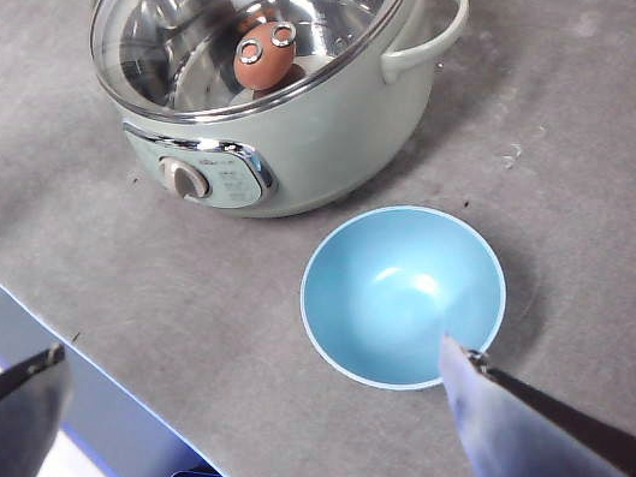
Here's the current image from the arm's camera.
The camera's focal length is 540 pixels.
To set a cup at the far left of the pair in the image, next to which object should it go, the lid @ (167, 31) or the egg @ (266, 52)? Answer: the lid
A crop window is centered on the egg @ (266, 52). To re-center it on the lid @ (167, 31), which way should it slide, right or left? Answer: left
